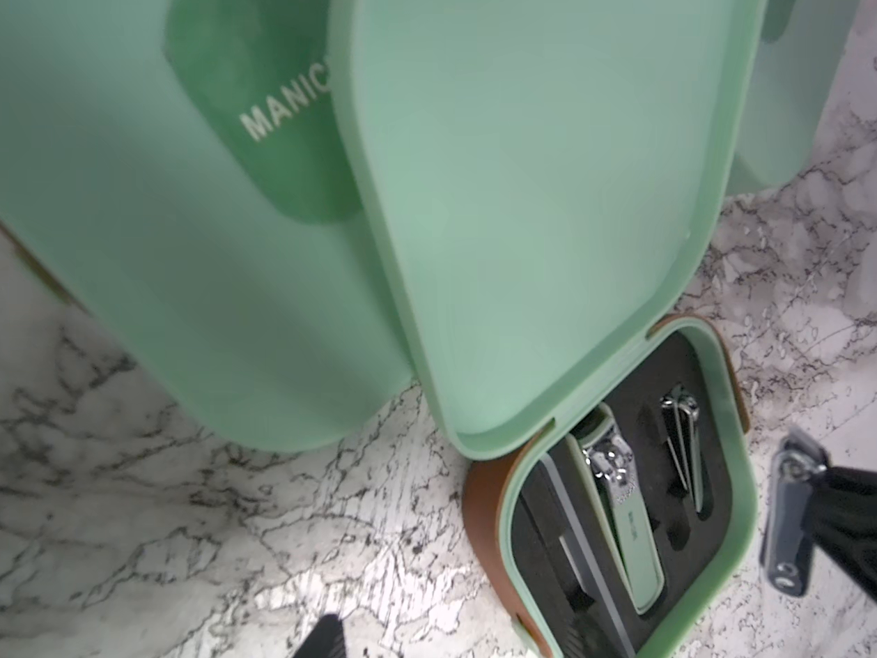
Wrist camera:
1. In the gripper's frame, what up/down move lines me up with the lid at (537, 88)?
Up: 9.2 centimetres
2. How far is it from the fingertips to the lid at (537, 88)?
Approximately 9.8 centimetres
